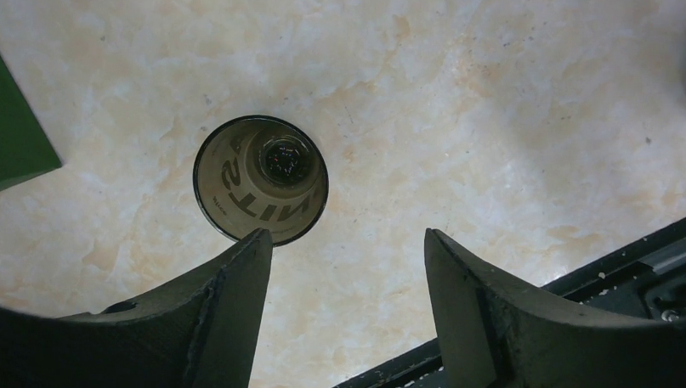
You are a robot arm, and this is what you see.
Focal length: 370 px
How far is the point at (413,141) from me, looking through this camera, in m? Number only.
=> 0.324
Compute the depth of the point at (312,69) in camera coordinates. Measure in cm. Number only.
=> 31.0
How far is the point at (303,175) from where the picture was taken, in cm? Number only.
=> 31.0
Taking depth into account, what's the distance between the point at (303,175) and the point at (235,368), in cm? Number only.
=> 21.6
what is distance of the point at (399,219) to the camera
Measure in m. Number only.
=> 0.343
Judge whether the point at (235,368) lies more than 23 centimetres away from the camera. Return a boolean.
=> False
